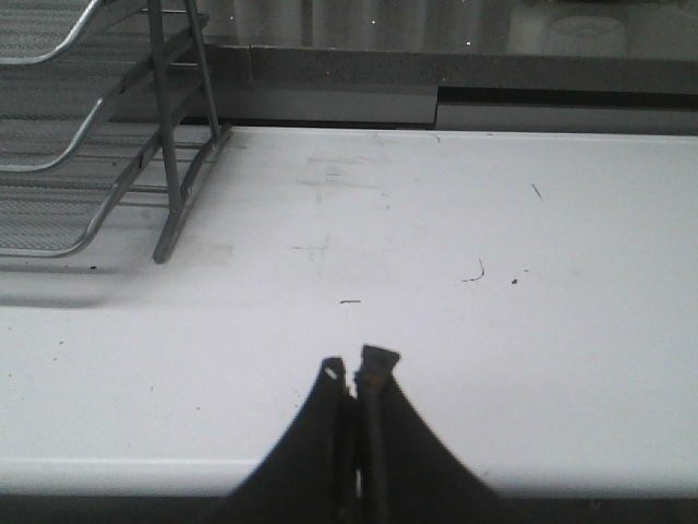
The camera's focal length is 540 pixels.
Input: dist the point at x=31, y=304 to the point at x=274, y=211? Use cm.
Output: 20.9 cm
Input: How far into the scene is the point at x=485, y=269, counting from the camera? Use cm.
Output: 43.0 cm
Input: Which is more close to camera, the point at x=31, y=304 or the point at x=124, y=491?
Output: The point at x=124, y=491
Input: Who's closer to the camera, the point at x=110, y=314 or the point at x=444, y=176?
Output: The point at x=110, y=314
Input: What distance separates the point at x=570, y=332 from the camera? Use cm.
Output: 36.9 cm
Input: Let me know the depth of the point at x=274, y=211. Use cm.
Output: 50.0 cm
